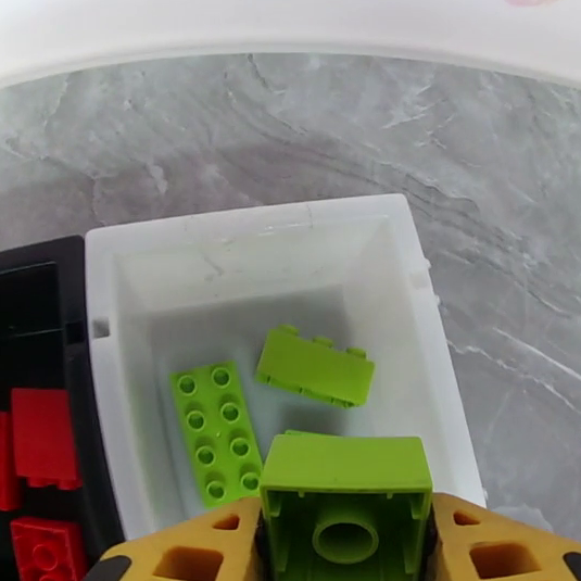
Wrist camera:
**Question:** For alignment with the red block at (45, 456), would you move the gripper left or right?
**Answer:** left

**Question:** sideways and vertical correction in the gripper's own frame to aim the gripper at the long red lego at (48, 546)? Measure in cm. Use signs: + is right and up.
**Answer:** (-13.5, -8.1)

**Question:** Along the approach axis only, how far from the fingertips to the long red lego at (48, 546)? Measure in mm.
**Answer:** 15

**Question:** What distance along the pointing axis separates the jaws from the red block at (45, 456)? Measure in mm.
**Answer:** 41

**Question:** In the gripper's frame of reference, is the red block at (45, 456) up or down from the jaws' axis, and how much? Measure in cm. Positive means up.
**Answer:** -4.4

